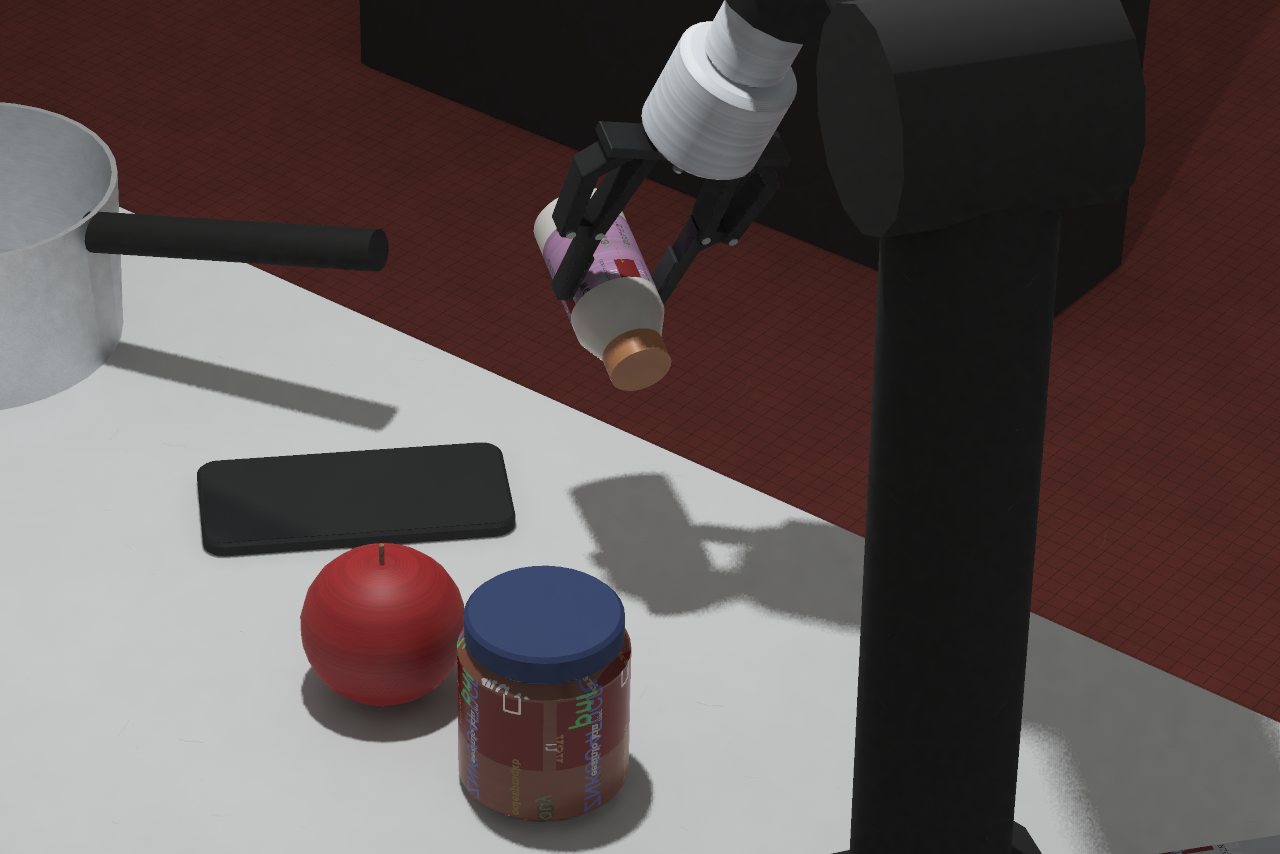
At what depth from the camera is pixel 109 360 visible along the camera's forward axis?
1975mm

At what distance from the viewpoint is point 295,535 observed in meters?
1.831

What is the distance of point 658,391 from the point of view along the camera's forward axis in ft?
10.560

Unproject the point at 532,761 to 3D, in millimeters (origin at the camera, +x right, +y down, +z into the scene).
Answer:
(-48, 149, 1638)

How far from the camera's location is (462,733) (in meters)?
1.661

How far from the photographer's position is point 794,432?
3.170 m

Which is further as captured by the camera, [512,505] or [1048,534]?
[1048,534]

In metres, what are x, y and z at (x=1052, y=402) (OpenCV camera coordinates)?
(0.362, -0.022, 3.217)

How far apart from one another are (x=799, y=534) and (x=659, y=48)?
1632mm

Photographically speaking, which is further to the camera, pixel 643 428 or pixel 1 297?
pixel 643 428

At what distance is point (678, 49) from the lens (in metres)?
1.646

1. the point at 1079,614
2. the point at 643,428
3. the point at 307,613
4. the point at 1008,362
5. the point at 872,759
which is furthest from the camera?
the point at 643,428

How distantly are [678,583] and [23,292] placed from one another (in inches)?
14.88

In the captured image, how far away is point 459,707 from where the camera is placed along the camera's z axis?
1659mm

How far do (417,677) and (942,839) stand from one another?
0.374 metres

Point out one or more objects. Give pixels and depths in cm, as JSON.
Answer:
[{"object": "jar", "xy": [543, 694], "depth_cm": 161.9}, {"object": "bottle", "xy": [613, 304], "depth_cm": 172.3}]

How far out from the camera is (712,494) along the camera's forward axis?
1.882m

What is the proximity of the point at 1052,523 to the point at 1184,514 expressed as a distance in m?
0.114
